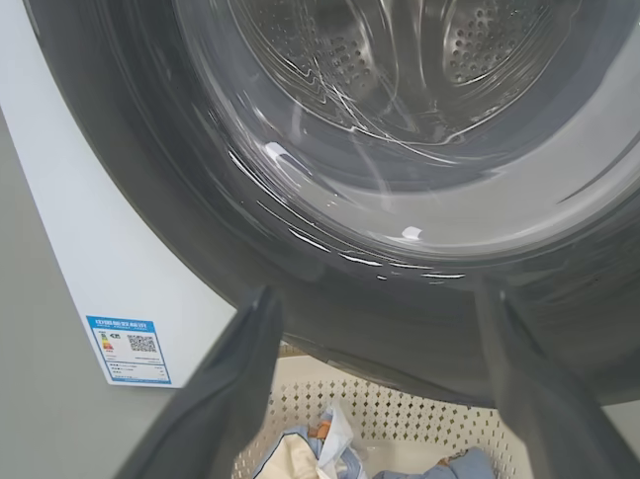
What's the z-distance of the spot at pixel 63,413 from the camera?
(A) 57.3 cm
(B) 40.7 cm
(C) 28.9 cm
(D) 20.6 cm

(A)

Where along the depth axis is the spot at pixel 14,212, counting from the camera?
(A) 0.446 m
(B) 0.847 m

(B)

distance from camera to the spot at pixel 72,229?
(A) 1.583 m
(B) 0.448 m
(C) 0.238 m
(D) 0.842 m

(B)

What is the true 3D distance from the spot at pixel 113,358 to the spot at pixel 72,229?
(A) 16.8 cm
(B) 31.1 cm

(A)

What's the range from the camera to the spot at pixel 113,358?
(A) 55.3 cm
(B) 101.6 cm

(A)

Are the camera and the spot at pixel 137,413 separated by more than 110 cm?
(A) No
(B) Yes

(A)

